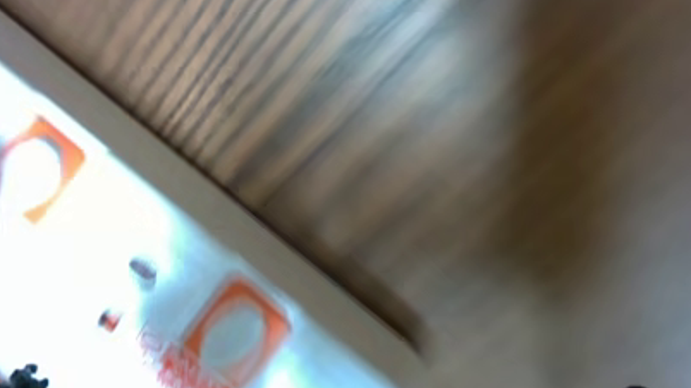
point (640, 139) distance from viewpoint ... 0.10 metres
camera-to-point (456, 193) distance ... 0.12 metres
point (150, 127) observed depth ... 0.13 metres
camera range to point (629, 179) ... 0.11 metres
